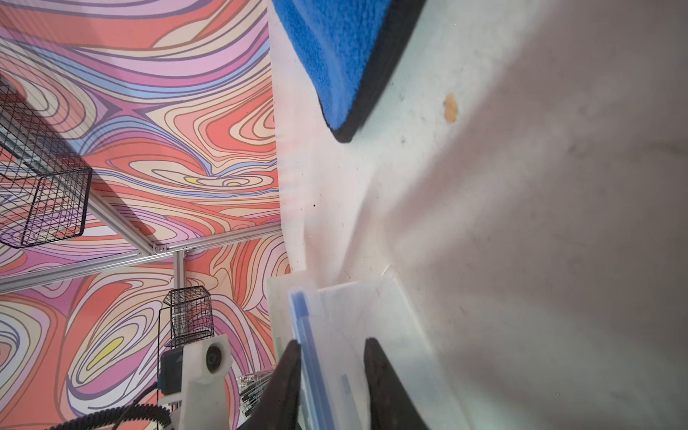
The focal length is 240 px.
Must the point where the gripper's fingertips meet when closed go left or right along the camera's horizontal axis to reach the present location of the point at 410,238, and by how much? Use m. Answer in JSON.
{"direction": "right", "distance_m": 0.036}

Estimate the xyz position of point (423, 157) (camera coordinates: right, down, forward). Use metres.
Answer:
(0.036, -0.021, 0.094)

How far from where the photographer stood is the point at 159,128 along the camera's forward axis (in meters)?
0.509

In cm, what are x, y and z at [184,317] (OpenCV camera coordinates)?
(-46.1, 29.6, 75.0)

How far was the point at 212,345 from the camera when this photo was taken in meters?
0.217

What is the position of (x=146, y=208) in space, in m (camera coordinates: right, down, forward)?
(-0.532, -0.018, 0.690)

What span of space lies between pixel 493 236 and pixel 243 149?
63.2 cm

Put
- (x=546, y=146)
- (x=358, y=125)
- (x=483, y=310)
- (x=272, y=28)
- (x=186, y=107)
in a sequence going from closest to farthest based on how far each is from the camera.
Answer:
1. (x=546, y=146)
2. (x=483, y=310)
3. (x=358, y=125)
4. (x=272, y=28)
5. (x=186, y=107)

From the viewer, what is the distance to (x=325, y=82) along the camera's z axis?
0.157 m

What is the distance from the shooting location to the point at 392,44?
0.279ft

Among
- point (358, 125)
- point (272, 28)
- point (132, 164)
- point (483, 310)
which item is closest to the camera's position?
point (483, 310)

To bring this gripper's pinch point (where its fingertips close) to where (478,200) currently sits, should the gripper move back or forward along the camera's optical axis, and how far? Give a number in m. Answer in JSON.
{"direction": "back", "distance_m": 0.022}

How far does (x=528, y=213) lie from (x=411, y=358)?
8.7cm

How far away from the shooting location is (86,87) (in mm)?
415

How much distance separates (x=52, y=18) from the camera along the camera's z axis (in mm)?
336

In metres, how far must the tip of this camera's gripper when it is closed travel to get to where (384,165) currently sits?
0.083

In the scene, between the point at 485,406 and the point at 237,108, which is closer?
the point at 485,406

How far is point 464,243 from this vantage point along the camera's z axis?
0.082 metres

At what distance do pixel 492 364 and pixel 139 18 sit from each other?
548 mm

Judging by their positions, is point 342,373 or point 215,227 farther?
point 215,227

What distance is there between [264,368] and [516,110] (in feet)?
2.840

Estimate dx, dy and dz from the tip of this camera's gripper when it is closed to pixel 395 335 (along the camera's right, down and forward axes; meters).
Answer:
(0.031, 0.006, 0.026)

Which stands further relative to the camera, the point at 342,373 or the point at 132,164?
the point at 132,164

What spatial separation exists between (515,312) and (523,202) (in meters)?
0.030

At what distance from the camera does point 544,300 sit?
60mm

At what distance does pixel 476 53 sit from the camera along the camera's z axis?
2.59 inches

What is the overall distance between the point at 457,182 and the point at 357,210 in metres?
0.093
